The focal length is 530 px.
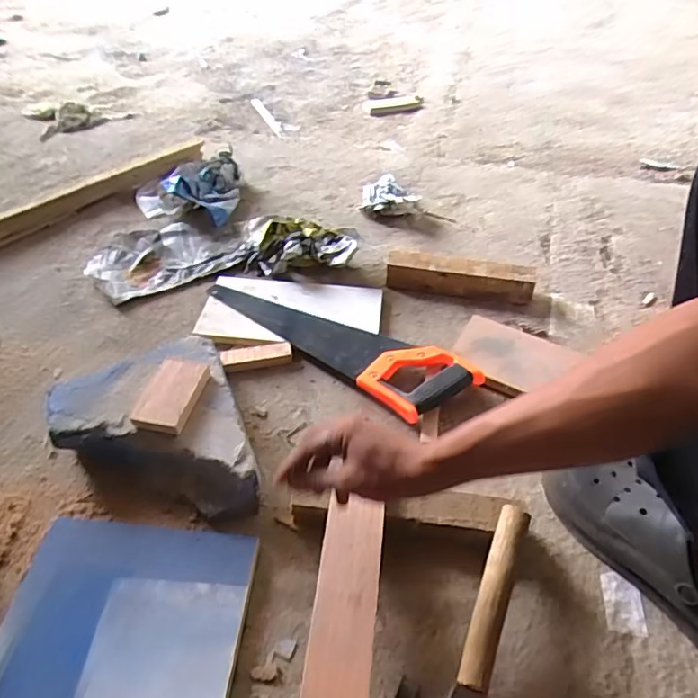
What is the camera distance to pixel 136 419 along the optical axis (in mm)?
586

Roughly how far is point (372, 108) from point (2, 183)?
0.907m

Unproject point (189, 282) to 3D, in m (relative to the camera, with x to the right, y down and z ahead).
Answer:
(-0.262, -0.109, 0.874)

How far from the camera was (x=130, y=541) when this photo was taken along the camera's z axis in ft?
1.804

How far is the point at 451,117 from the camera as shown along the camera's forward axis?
1.426 metres

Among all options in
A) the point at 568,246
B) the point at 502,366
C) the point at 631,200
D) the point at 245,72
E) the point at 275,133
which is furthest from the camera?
the point at 245,72

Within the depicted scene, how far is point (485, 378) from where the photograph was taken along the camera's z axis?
0.713 m

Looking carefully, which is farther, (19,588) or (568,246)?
(568,246)

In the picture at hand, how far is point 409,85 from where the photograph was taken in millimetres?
1640

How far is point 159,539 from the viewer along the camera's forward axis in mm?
557

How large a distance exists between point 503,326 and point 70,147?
1.029 meters

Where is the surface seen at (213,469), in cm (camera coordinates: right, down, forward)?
(-14.6, 13.0, 57.3)

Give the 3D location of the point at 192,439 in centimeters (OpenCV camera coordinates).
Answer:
(-17.2, 9.9, 58.3)

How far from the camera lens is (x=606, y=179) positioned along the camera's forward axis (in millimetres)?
1163

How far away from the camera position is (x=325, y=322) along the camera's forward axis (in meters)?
0.796

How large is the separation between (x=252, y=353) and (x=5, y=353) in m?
0.357

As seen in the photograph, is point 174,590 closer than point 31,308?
Yes

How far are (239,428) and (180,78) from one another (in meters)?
1.335

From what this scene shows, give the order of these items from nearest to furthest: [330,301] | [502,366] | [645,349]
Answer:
1. [645,349]
2. [502,366]
3. [330,301]

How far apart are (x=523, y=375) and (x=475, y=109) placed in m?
1.026

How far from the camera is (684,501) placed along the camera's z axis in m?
0.459

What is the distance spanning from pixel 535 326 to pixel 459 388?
205 mm

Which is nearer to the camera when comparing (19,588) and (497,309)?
(19,588)
